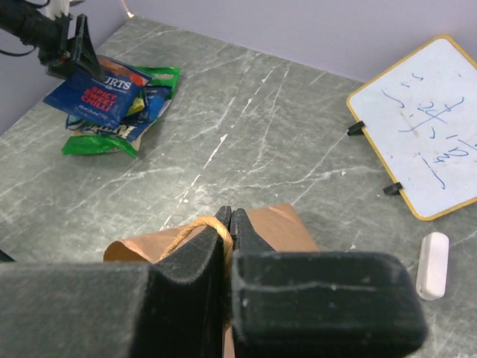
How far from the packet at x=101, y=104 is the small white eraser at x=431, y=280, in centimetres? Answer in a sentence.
Taking depth into account, the small white eraser at x=431, y=280 and the packet at x=101, y=104 are 67.4 centimetres apart.
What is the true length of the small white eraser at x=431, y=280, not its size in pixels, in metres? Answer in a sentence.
The longest side of the small white eraser at x=431, y=280 is approximately 0.107 metres.
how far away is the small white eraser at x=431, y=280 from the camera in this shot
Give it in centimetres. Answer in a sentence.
The small white eraser at x=431, y=280 is at a depth of 43.8 centimetres.
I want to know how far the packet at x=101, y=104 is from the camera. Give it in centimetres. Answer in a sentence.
The depth of the packet at x=101, y=104 is 60.2 centimetres.
